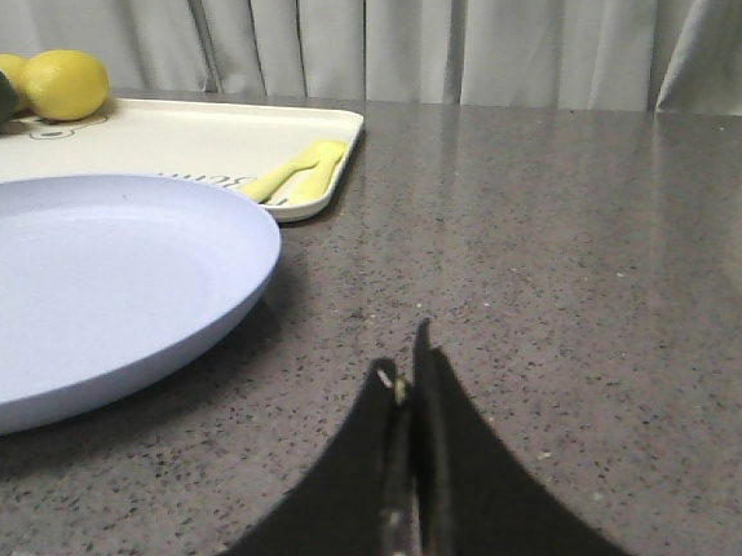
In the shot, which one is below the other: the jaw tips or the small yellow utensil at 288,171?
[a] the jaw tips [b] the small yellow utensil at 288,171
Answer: [a]
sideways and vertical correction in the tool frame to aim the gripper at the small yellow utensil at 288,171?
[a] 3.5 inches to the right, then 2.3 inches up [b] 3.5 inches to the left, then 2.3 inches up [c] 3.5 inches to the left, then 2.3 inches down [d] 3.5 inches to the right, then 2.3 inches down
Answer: [c]
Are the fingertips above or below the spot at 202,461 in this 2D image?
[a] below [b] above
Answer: [b]
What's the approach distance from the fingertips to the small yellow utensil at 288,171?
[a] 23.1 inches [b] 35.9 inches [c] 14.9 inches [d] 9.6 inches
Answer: [c]
